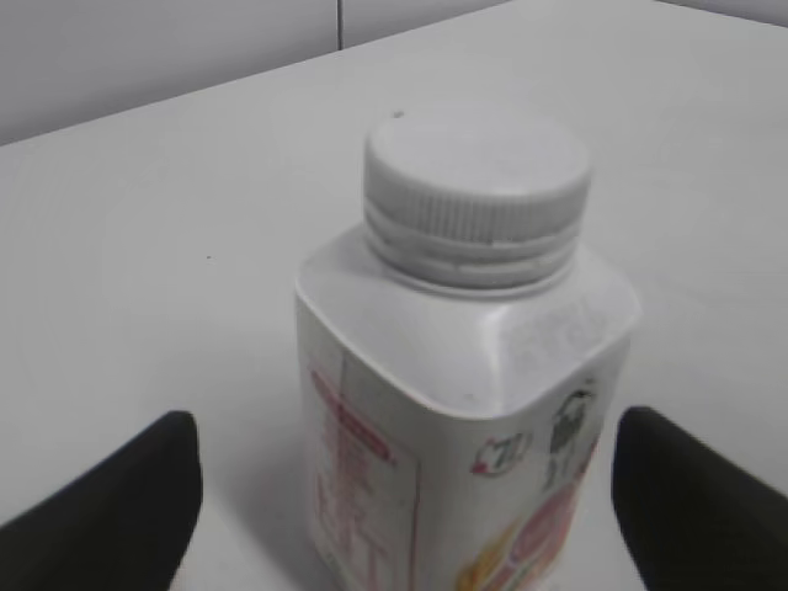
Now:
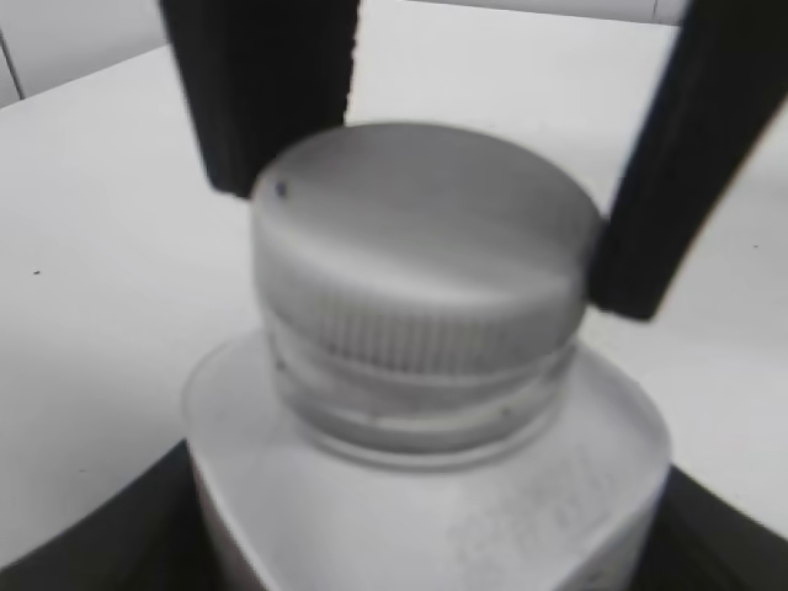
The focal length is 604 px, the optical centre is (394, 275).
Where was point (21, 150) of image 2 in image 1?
[352, 87]
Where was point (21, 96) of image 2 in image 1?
[340, 46]
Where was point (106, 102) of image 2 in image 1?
[408, 61]
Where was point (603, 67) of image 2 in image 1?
out of view
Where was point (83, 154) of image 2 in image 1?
[398, 97]
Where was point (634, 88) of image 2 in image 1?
out of view
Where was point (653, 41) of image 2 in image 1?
out of view
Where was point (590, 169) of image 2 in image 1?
out of view
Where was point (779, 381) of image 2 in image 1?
out of view
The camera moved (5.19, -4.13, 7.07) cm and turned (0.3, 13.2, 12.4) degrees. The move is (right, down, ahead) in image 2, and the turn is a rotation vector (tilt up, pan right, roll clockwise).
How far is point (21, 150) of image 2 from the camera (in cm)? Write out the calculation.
In image 1: (352, 87)
Lens distortion: small
Corrected for the turn = (352, 87) rotated by (-0.3, -13.2, -12.4) degrees = (166, 110)
Shift in x = 166 - 21 = 145 px
Pixels from centre = 166 - 394 = -228 px
Depth = (focal length · move right - pixels from centre · move ahead) / shift = (604 · 5.19 - (-228) · 7.07) / 145 = (3134.76 - (-1611.96)) / 145 = 4746.72 / 145 = 32.7 cm
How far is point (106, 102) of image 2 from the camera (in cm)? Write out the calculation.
In image 1: (408, 61)
Lens distortion: small
Corrected for the turn = (408, 61) rotated by (-0.3, -13.2, -12.4) degrees = (220, 75)
Shift in x = 220 - 106 = 114 px
Pixels from centre = 220 - 394 = -174 px
Depth = (focal length · move right - pixels from centre · move ahead) / shift = (604 · 5.19 - (-174) · 7.07) / 114 = (3134.76 - (-1230.18)) / 114 = 4364.94 / 114 = 38.3 cm
